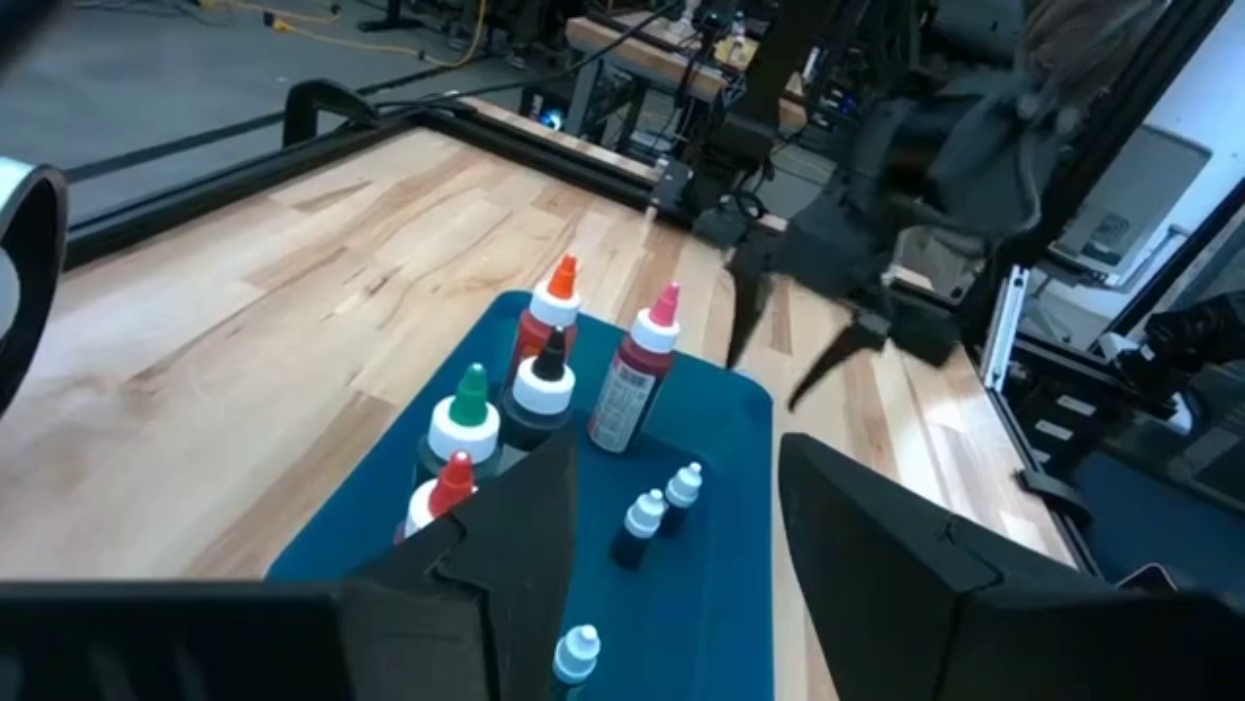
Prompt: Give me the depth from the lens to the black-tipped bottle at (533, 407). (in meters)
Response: ~0.295 m

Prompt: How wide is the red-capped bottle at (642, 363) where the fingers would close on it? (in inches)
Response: ~1.3 in

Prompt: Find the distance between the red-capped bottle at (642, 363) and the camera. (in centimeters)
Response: ~37.2 cm

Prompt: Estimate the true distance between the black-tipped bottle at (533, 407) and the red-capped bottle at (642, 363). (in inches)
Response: ~3.8 in

